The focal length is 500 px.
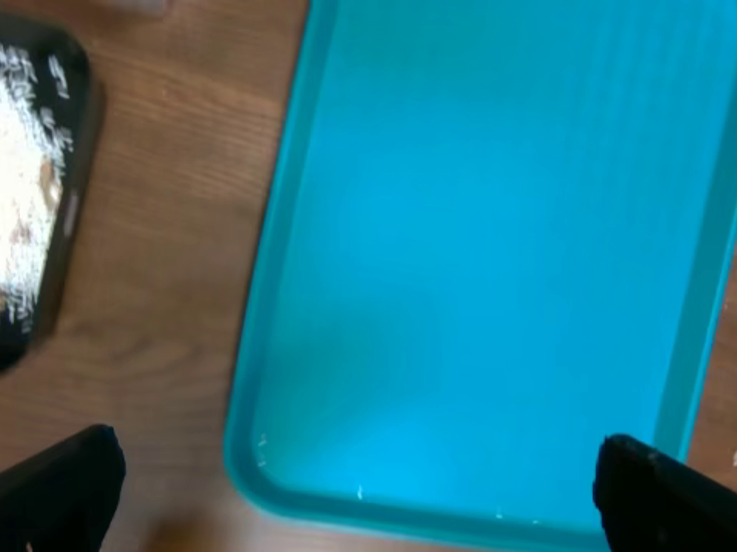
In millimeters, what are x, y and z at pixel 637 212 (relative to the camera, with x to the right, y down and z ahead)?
(182, -43, 338)

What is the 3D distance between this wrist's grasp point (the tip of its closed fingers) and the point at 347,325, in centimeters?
21.8

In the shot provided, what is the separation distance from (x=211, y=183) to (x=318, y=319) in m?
0.105

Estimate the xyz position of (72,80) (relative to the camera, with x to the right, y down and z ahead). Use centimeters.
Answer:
(-17.0, -11.2, 28.2)

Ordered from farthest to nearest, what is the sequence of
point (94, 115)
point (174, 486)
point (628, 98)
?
1. point (628, 98)
2. point (174, 486)
3. point (94, 115)

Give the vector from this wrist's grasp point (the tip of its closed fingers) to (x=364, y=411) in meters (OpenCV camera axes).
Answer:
(0.000, 0.052, 0.222)

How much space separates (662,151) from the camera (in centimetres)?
33.8

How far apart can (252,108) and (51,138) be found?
11.5 cm

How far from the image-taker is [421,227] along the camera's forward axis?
31.7cm

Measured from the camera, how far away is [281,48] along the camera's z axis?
301mm

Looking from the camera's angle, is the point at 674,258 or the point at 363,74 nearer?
the point at 363,74

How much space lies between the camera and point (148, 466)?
0.988ft

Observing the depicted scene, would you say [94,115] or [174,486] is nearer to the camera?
[94,115]

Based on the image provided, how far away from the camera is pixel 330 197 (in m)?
0.307

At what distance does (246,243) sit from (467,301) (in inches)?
5.69

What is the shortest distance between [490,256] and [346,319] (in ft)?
0.334

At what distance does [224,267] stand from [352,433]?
5.16 inches

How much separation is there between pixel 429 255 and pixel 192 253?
146mm

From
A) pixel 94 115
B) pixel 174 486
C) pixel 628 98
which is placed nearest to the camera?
pixel 94 115

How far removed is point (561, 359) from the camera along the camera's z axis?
0.335 meters

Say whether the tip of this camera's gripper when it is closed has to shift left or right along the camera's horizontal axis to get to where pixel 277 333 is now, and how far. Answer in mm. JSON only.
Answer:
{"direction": "left", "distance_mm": 54}

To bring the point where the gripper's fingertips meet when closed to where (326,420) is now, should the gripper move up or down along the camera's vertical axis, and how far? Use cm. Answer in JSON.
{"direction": "down", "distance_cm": 5.7}

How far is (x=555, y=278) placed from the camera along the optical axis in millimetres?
332

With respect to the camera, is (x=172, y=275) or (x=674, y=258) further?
(x=674, y=258)

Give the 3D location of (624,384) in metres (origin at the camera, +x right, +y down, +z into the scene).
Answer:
(0.175, 0.074, 0.342)

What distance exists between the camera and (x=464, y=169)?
1.048ft

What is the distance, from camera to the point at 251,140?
30.1 centimetres
